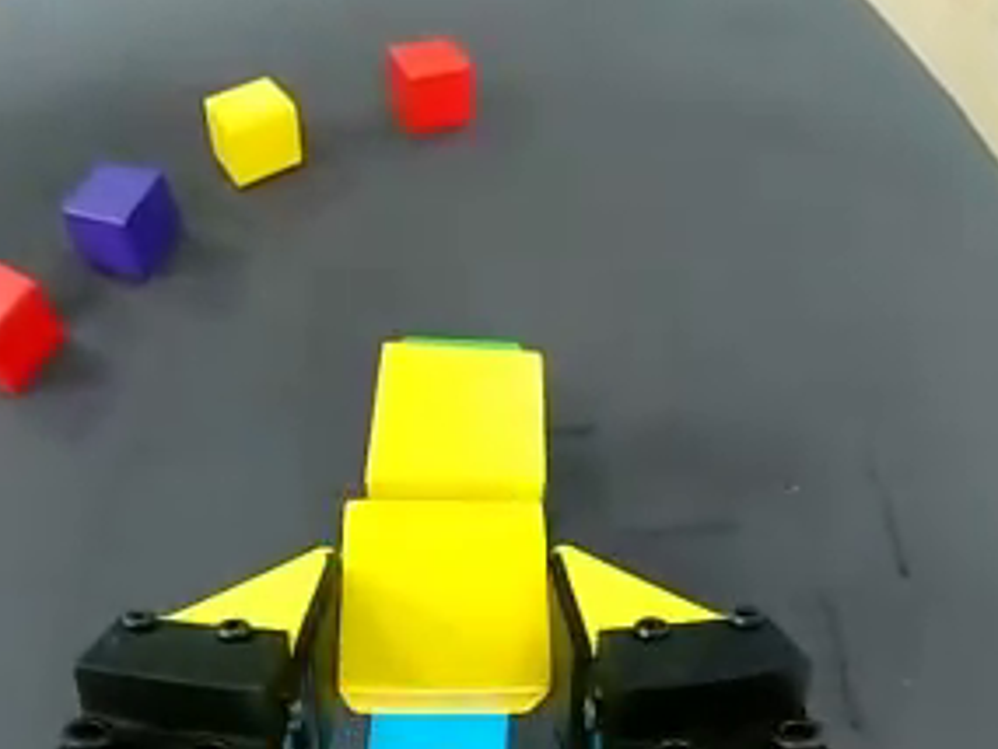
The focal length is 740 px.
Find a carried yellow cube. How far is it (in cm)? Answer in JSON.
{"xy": [460, 418], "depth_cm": 12.8}
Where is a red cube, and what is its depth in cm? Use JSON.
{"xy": [1, 316], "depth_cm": 21.0}
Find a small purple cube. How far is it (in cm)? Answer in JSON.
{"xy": [124, 225], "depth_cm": 24.3}
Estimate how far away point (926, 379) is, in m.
0.248
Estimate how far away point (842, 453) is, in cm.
22.6
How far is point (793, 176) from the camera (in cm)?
32.5
